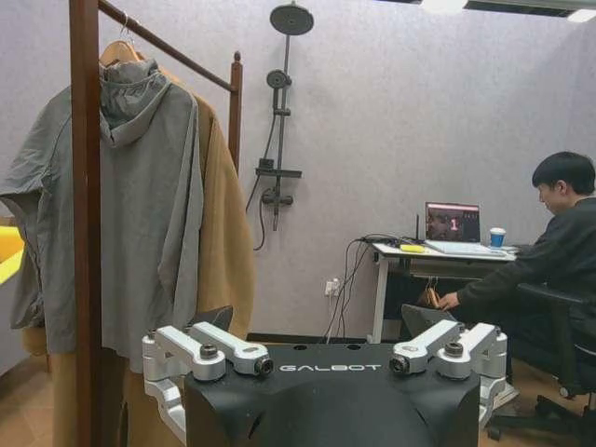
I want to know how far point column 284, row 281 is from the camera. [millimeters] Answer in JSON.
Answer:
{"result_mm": 2361}
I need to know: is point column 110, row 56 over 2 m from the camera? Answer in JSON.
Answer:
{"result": false}
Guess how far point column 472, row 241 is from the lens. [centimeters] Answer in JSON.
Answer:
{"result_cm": 215.8}
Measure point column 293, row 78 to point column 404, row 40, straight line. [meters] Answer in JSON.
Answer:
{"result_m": 0.710}
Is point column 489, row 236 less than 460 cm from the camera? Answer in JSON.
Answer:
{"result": true}
